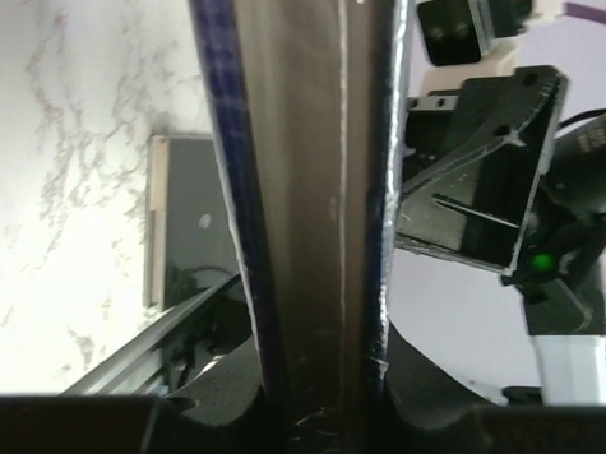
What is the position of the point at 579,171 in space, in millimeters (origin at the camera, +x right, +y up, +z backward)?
(166, 33, -291)

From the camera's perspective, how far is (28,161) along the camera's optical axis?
12.31 inches

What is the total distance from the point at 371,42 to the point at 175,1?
0.426 metres

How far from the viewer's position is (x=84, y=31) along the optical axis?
0.341 m

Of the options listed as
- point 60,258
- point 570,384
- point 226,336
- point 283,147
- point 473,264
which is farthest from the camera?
point 226,336

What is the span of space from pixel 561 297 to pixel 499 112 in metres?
0.164

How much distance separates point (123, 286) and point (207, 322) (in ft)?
0.463

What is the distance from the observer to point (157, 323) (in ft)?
1.529

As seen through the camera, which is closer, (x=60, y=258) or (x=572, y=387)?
(x=60, y=258)

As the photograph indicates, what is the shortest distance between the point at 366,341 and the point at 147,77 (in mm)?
384

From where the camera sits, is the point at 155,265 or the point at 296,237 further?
the point at 155,265

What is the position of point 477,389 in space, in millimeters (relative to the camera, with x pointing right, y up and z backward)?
(304, -283, -842)

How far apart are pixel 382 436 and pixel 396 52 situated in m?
0.063

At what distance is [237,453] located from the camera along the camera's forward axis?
0.218 feet

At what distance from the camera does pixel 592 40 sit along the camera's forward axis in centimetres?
62.5

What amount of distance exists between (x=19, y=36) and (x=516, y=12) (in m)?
0.283

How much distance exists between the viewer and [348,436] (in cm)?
8.4

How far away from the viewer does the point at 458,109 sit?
0.275 meters

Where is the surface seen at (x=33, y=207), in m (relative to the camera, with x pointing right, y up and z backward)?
(-0.168, 0.012, -0.321)

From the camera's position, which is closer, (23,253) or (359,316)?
(359,316)

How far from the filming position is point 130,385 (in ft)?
1.448

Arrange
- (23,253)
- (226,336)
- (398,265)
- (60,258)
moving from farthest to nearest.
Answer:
(398,265), (226,336), (60,258), (23,253)

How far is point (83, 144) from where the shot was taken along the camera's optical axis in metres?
0.354
